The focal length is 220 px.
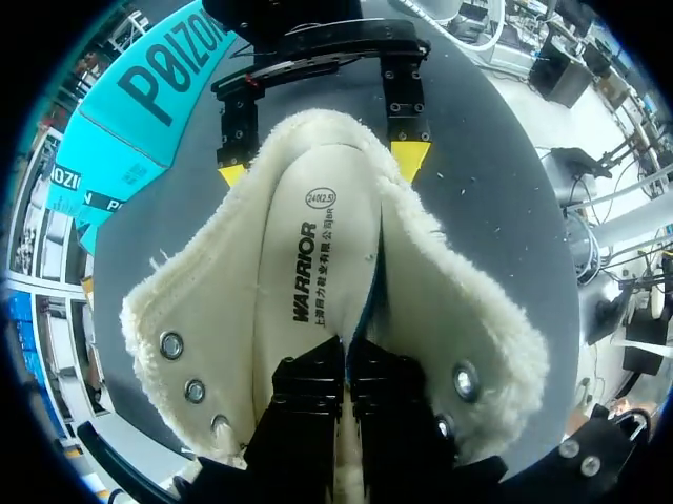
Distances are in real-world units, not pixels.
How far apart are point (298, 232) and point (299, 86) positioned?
0.166 meters

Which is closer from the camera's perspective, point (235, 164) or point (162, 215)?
point (235, 164)

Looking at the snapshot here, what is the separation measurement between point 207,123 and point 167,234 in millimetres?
130

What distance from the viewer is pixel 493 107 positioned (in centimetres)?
13.6

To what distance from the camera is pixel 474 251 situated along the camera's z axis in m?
0.124

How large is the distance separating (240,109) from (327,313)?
0.129 m

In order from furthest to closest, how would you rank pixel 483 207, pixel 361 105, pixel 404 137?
pixel 361 105, pixel 483 207, pixel 404 137

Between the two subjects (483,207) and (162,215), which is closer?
(483,207)

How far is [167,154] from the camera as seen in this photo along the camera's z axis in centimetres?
17.1

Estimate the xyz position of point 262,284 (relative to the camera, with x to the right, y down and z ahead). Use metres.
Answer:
(-0.042, 0.013, 0.108)

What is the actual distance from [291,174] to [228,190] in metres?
0.079

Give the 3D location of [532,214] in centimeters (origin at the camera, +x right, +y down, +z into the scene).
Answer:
(14.3, -3.3, 12.0)

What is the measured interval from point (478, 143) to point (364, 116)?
9.4 centimetres

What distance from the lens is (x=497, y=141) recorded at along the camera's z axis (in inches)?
5.18

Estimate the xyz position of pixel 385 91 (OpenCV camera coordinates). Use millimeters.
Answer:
(23, -91, 95)

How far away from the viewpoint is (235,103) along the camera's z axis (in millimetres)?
100

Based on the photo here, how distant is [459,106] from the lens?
5.52 inches

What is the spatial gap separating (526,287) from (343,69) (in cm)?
24.9

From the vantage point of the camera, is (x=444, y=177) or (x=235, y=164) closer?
(x=235, y=164)

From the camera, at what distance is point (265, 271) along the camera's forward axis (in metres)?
0.109

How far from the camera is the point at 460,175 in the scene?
0.132 meters

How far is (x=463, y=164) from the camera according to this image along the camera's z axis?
133 mm

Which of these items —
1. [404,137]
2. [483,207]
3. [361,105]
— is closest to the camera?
[404,137]
